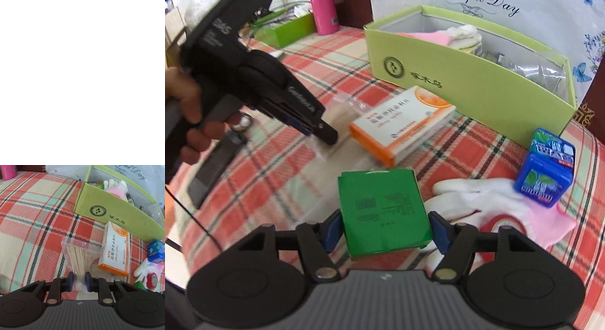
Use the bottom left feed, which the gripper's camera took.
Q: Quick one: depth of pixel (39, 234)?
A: about 172 millimetres
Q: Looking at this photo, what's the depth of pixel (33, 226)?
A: about 172 millimetres
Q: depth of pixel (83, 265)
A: about 150 millimetres
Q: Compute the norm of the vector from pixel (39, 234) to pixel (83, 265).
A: about 104 millimetres
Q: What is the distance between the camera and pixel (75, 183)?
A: about 257 millimetres
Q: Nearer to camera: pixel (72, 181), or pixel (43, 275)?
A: pixel (43, 275)
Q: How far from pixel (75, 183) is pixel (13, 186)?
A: about 203 millimetres
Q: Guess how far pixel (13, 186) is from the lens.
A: about 188 millimetres
